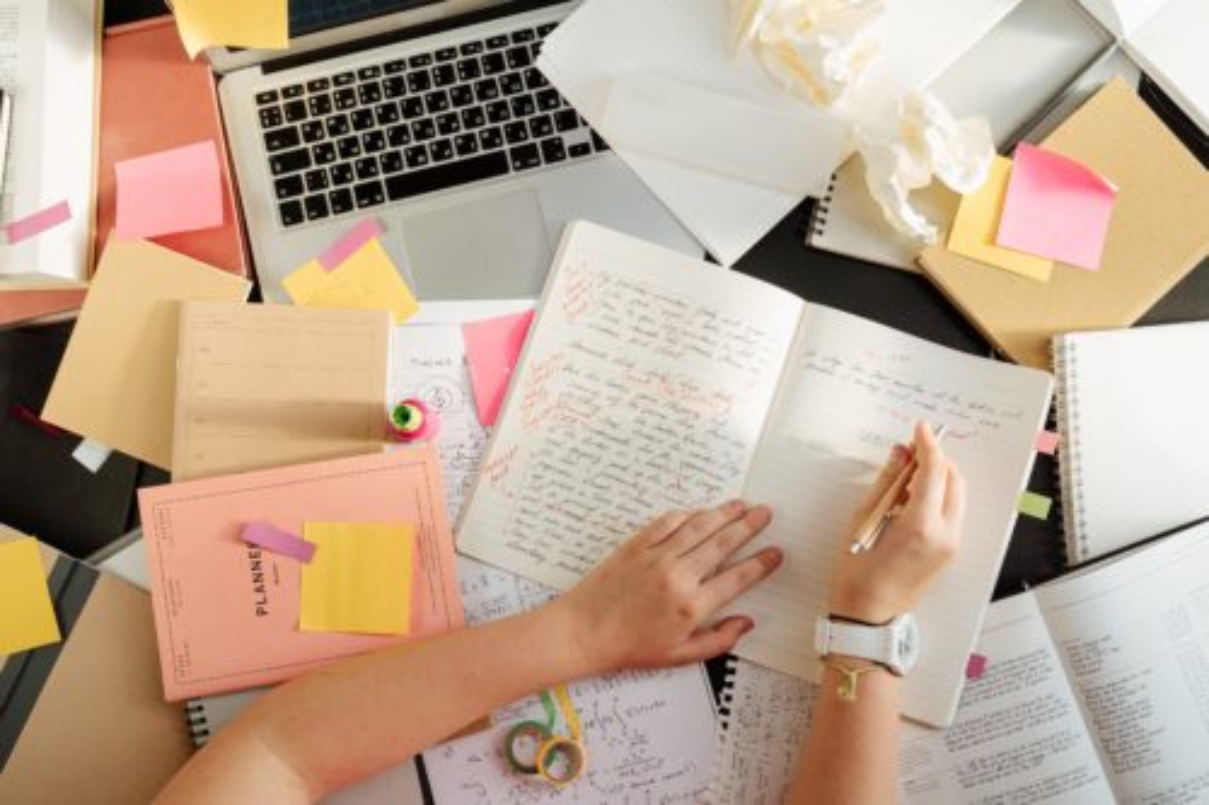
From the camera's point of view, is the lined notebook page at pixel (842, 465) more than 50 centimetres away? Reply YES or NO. YES
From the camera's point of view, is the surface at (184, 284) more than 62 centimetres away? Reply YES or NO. YES
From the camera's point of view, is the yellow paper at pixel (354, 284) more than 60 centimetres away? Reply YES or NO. YES
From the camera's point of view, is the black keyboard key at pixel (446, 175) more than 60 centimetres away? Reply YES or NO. YES
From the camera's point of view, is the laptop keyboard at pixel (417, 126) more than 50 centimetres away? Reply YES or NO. YES
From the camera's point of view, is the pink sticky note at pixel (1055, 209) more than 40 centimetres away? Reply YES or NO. YES
